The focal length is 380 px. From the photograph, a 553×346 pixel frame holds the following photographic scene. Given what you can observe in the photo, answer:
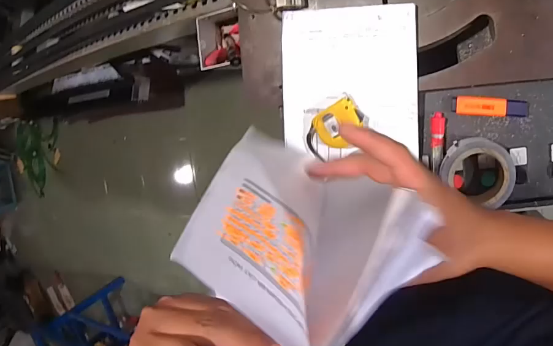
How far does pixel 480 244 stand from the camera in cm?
27.1

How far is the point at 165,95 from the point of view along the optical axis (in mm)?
1894

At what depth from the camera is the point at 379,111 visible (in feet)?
1.752

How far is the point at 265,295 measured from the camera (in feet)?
0.573

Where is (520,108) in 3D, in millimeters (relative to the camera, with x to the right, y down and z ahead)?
(354, -88, 464)

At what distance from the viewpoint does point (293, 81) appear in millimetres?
572

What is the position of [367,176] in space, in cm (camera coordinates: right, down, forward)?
(7.3, 0.3, 29.9)

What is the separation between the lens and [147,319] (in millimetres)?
240

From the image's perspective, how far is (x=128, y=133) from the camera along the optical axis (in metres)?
2.134

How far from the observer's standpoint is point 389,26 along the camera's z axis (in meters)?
0.494

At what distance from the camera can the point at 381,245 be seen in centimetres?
19.4

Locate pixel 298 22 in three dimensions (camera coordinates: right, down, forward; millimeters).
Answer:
(27, -229, 548)
